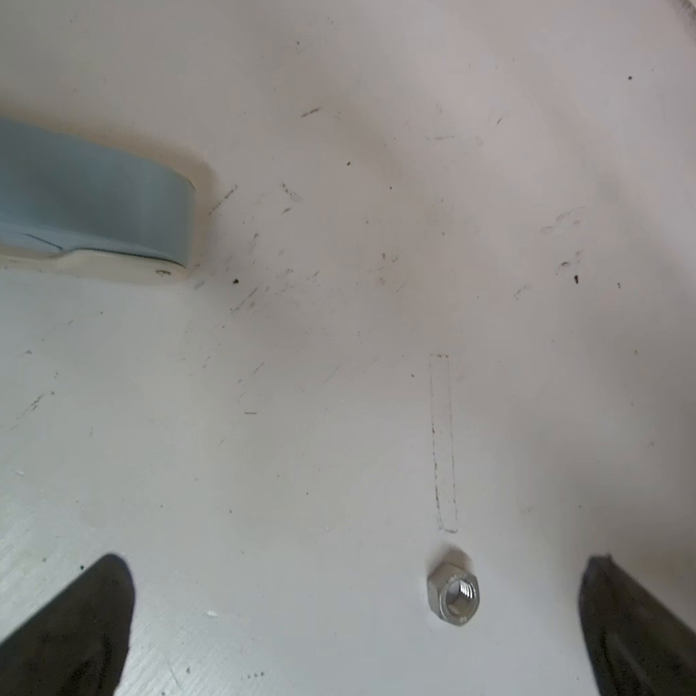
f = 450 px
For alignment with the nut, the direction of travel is right.
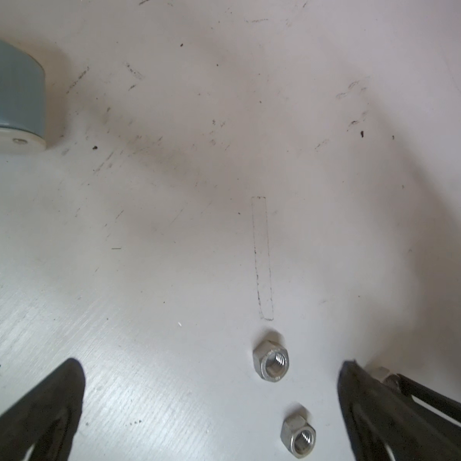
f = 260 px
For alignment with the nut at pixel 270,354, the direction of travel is right.
